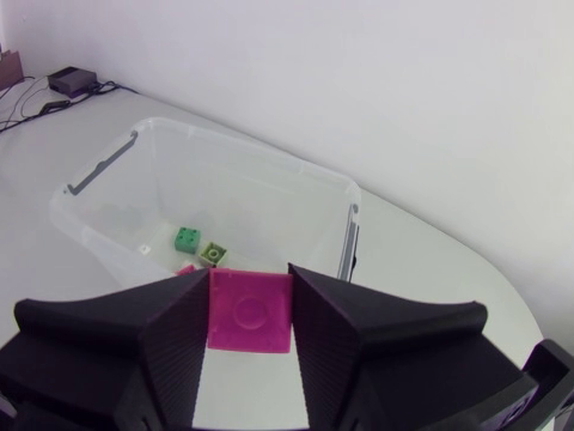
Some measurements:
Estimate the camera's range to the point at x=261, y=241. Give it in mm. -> About 383 millimeters
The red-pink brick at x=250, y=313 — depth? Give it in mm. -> About 95 millimeters
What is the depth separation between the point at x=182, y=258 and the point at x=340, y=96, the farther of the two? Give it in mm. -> About 108 millimeters
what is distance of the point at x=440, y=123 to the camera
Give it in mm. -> About 431 millimeters
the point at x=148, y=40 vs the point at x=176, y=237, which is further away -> The point at x=148, y=40
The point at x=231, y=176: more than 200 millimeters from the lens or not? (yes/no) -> Yes
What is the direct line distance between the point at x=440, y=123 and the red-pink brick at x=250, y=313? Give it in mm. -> About 496 millimeters
